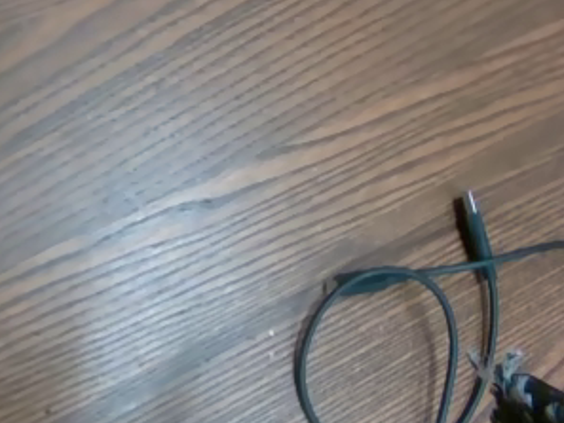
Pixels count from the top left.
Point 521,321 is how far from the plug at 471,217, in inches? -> approx. 2.5 inches
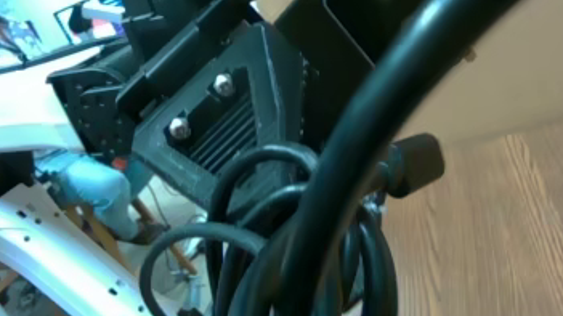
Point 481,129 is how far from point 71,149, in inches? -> approx. 29.8 inches
